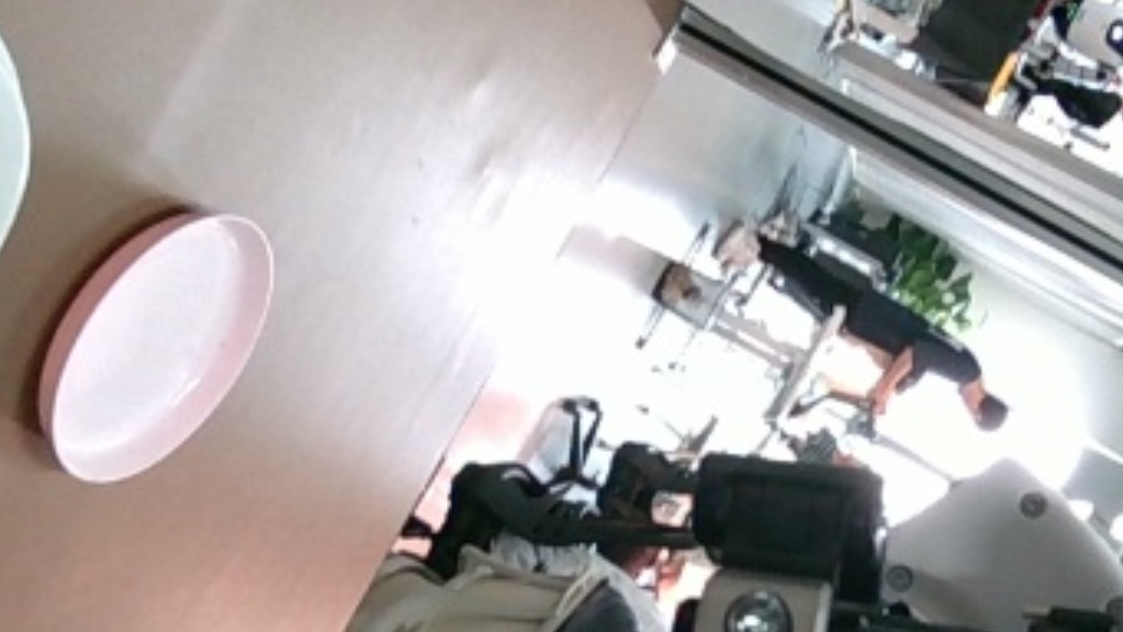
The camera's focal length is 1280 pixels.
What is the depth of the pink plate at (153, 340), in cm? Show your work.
Real span ≈ 18.2 cm
Edge pixels: (54, 442), (261, 235)
Span in pixels = sqrt((261 - 54)^2 + (442 - 235)^2) = 293 px
Depth = focal length * real span / span in pixels = 1280 * 18.2 / 293 = 79.5 cm
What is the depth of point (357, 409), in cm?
118.5
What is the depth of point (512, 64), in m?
1.095
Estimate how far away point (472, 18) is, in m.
0.979
